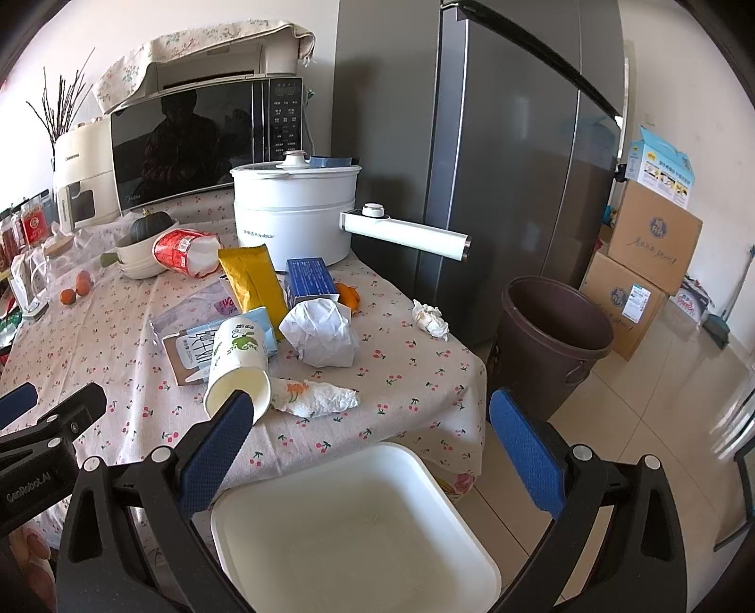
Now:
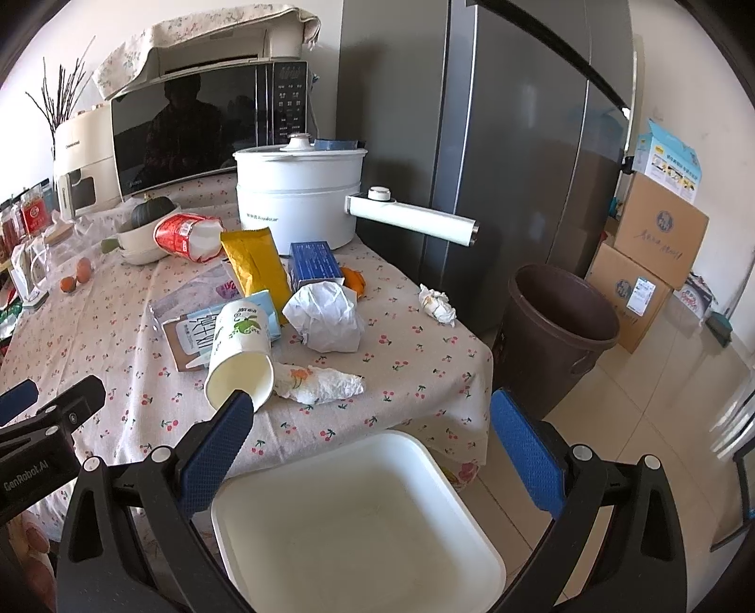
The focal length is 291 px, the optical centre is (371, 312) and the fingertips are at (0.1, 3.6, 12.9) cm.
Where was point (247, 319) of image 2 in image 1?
[245, 335]
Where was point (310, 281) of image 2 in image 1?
[306, 297]
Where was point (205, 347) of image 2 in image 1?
[204, 362]
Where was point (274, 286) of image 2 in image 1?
[271, 303]
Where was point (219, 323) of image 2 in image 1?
[218, 339]
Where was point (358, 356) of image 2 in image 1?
[353, 370]
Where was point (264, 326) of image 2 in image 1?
[262, 342]
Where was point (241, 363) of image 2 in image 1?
[239, 378]
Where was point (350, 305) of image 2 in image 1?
[345, 321]
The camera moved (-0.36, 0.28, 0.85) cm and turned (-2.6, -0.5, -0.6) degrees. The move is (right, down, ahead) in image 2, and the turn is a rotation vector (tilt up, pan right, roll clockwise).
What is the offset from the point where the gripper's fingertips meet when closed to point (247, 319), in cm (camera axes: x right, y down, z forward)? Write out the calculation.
In image 1: (245, 335)
Lens distortion: small
Corrected for the turn = (245, 335) rotated by (2.6, 0.5, 0.6) degrees = (248, 320)
Shift in x = 248 - 247 = 1 px, too small to triangulate
Depth by eye: about 21.8 cm
Right of the camera: about -9.9 cm
Down from the camera: about 0.6 cm
From the fingertips = (right, down, depth) - fingertips = (-9.9, 0.6, 21.8) - (0.1, 3.6, 12.9) = (-10.0, -3.0, 8.9) cm
If I closed now, would that point be between the fingertips? no
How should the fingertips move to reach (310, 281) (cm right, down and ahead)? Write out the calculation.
In image 1: (306, 297)
Lens distortion: small
Corrected for the turn = (306, 297) rotated by (2.6, 0.5, 0.6) degrees = (309, 283)
Shift in y = 283 - 281 = 2 px, too small to triangulate
Depth by eye: about 34.9 cm
Right of the camera = (x - centre x) * depth / focal length = (310 - 371) * 34.9 / 291 = -7.3 cm
Down from the camera = (y - centre y) * depth / focal length = (281 - 312) * 34.9 / 291 = -3.7 cm
From the fingertips = (right, down, depth) - fingertips = (-7.3, -3.7, 34.9) - (0.1, 3.6, 12.9) = (-7.4, -7.3, 22.0) cm
If I closed now, would that point be between the fingertips? no
